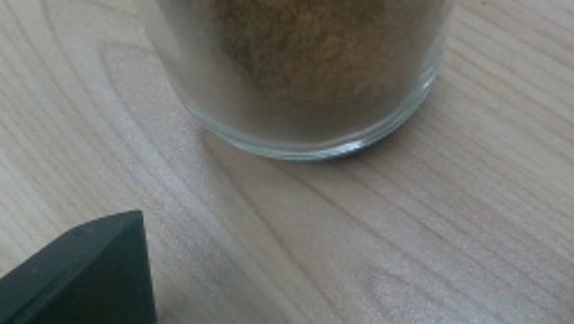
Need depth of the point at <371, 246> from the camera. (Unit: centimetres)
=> 7.8 centimetres.
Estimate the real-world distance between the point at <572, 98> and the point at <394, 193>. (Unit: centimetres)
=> 3.8 centimetres.
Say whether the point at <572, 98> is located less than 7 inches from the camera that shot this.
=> Yes.
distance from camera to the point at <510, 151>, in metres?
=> 0.083 metres.
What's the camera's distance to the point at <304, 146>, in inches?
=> 3.2 inches.
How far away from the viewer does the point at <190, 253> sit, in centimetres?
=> 8.2 centimetres.
